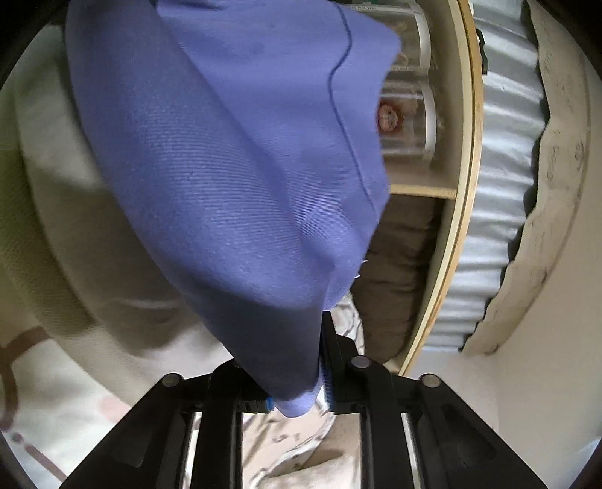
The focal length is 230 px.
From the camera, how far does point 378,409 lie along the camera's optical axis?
0.179 ft

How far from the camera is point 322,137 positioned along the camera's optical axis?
108 mm

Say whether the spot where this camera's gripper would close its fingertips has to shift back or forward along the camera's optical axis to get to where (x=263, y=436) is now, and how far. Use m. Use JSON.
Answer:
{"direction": "forward", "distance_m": 0.204}

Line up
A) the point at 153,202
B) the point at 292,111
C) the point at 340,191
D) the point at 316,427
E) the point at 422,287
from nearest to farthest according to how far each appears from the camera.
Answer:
the point at 153,202, the point at 292,111, the point at 340,191, the point at 316,427, the point at 422,287

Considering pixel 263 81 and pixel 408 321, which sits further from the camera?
pixel 408 321

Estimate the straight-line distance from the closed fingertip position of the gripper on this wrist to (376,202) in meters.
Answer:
0.097

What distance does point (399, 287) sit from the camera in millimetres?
533

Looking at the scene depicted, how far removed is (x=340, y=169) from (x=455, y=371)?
52.57 inches

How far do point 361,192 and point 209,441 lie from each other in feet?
0.483

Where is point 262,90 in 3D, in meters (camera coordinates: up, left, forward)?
(0.070, 0.017, 0.078)

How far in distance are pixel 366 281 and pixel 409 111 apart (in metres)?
0.406

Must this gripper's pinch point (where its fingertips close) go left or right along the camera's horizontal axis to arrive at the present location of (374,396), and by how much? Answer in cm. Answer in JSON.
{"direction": "right", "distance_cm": 2.1}

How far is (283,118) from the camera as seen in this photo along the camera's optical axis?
9.0cm

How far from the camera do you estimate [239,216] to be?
5.2 cm

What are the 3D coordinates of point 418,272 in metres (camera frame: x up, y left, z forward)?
(-0.034, -0.272, 0.500)

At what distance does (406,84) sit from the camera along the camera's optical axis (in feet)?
1.000

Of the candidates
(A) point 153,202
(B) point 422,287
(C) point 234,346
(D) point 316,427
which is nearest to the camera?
(A) point 153,202

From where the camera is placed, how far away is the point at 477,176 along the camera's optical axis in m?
0.291

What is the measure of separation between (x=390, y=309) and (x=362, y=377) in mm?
561

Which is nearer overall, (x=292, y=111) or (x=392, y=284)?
(x=292, y=111)

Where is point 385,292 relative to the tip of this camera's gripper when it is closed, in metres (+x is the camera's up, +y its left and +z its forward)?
(-0.049, -0.206, 0.423)

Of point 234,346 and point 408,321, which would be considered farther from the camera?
point 408,321

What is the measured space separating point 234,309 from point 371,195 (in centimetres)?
12.7

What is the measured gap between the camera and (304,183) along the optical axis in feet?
0.342

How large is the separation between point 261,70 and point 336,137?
2.24 inches

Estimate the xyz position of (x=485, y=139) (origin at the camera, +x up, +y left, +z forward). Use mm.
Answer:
(350, -540, 456)

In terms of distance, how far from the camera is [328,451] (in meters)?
0.534
